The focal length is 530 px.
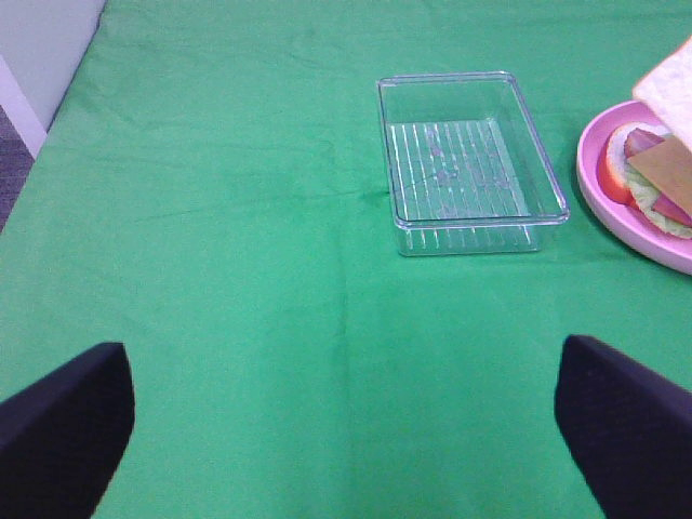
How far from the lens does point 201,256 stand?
1.469 feet

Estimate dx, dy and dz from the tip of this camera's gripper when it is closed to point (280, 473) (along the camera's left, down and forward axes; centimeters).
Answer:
(4.0, 11.8, 21.9)

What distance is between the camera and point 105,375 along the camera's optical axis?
10.7 centimetres

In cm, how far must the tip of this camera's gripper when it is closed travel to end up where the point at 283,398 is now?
26.6

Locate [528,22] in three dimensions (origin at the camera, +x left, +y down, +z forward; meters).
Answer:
(-0.230, -0.267, 0.673)

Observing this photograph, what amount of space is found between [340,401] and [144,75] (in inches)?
17.54

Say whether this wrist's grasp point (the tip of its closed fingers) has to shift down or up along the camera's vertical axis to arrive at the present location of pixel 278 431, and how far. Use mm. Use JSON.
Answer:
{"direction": "down", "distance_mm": 98}

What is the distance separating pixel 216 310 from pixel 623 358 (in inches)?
13.66

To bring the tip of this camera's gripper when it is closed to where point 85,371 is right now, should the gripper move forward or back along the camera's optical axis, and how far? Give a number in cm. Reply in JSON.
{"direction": "back", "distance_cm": 2.0}

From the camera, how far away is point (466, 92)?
535mm

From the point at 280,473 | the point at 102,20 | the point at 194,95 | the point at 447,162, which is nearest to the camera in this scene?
the point at 280,473

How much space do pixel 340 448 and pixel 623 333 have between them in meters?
0.225

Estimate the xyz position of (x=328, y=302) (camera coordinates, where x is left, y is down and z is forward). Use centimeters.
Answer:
(1.2, 5.2, 41.8)

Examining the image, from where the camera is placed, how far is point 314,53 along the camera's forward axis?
636mm

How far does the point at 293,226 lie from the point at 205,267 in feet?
0.269

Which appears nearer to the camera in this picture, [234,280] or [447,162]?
[234,280]

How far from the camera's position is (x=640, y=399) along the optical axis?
0.092 meters

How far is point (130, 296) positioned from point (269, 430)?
160 millimetres

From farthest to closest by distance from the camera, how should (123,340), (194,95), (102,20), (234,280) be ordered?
(102,20), (194,95), (234,280), (123,340)

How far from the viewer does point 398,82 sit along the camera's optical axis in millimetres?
524

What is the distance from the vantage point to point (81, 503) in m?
0.099

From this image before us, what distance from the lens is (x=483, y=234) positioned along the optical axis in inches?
17.74

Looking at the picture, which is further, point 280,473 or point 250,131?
point 250,131

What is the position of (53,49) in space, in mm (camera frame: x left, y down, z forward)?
(310, -200, 576)

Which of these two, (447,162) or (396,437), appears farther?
(447,162)

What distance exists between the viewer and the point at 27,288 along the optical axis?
0.430 m

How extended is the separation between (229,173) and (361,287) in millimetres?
180
